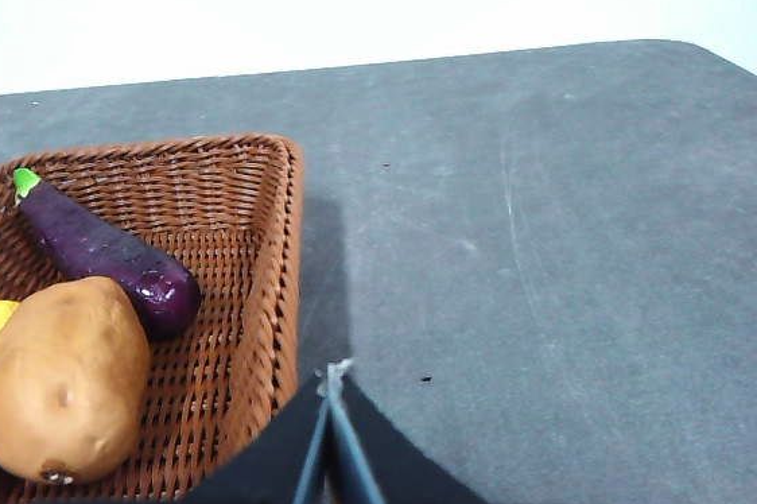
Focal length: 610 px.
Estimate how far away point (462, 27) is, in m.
0.692
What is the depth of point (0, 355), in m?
0.228
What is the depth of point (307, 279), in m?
0.368
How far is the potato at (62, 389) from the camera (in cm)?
24.1
